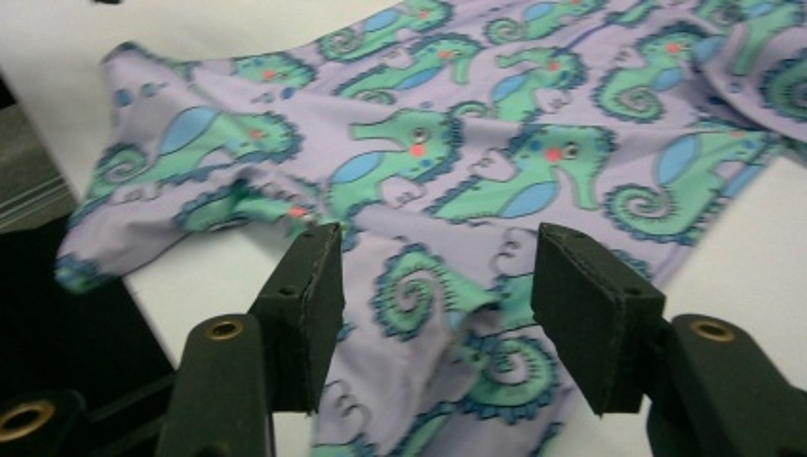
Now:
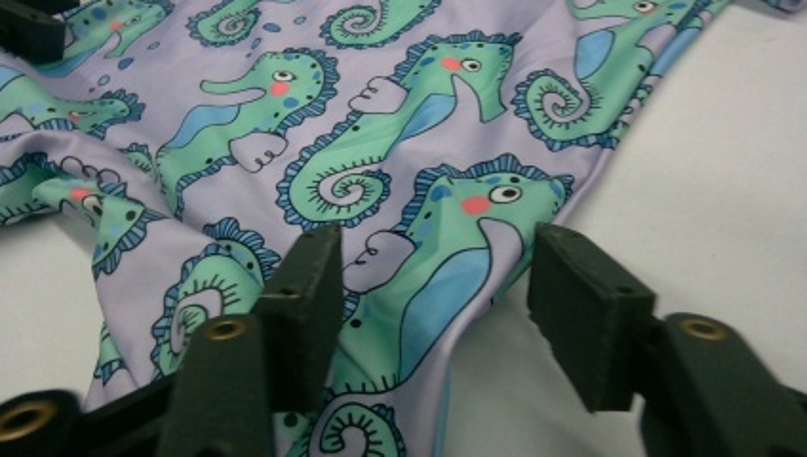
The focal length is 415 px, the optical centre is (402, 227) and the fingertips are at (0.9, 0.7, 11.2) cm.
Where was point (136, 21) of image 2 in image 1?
[286, 76]
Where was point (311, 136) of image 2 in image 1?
[442, 189]
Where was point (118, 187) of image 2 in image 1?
[311, 209]
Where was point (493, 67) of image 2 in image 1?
[591, 160]
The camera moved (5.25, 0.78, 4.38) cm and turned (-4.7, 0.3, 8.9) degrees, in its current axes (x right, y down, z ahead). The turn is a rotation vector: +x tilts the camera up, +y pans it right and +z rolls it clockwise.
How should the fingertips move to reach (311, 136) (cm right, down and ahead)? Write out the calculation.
In image 1: (442, 189)
Lens distortion: small
Without the rotation = (442, 189) rotated by (4.7, -0.3, -8.9) degrees = (431, 149)
Shift in x = 431 - 311 = 120 px
Pixels from centre = 431 - 402 = 29 px
Depth = (focal length * move right - pixels from centre * move ahead) / shift = (415 * 5.25 - 29 * 4.38) / 120 = (2178.75 - 127.02) / 120 = 2051.73 / 120 = 17.1 cm
Right of the camera = (x - centre x) * depth / focal length = (311 - 402) * 17.1 / 415 = -3.7 cm
Down from the camera = (y - centre y) * depth / focal length = (136 - 227) * 17.1 / 415 = -3.7 cm
From the fingertips = (right, down, depth) - fingertips = (-3.7, -3.7, 17.1) - (0.9, 0.7, 11.2) = (-4.6, -4.4, 5.9) cm
If I closed now, would that point be between the fingertips? no
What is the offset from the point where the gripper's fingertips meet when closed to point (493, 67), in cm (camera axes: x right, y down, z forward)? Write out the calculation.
In image 1: (591, 160)
Lens distortion: small
Without the rotation = (591, 160) rotated by (4.7, -0.3, -8.9) degrees = (577, 96)
Shift in x = 577 - 493 = 84 px
Pixels from centre = 577 - 402 = 175 px
Depth = (focal length * move right - pixels from centre * move ahead) / shift = (415 * 5.25 - 175 * 4.38) / 84 = (2178.75 - 766.5) / 84 = 1412.25 / 84 = 16.8 cm
Right of the camera = (x - centre x) * depth / focal length = (493 - 402) * 16.8 / 415 = 3.7 cm
Down from the camera = (y - centre y) * depth / focal length = (67 - 227) * 16.8 / 415 = -6.5 cm
From the fingertips = (right, down, depth) - fingertips = (3.7, -6.5, 16.8) - (0.9, 0.7, 11.2) = (2.8, -7.2, 5.6) cm
If I closed now, would that point be between the fingertips? no
